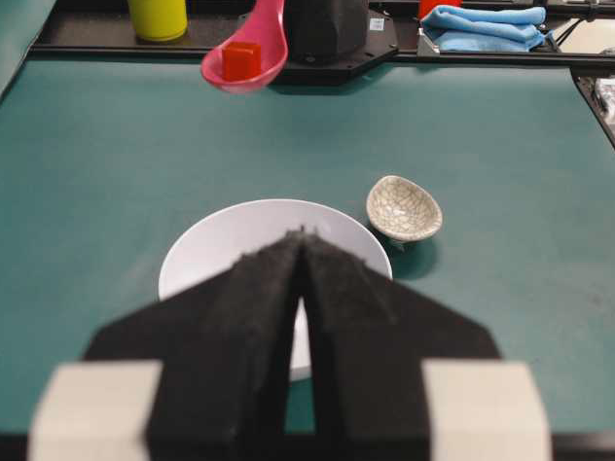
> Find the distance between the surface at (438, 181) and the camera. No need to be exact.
55 cm
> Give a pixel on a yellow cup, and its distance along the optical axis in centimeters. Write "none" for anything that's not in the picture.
(157, 17), 76 cm
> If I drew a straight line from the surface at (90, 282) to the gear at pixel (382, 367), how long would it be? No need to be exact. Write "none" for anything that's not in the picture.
none
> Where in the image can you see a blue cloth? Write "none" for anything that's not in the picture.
(487, 26)
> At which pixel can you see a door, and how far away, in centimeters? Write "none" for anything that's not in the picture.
none
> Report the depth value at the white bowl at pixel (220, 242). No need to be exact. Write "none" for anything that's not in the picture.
39 cm
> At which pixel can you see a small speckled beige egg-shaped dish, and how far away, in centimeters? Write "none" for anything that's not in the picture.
(404, 206), 49 cm
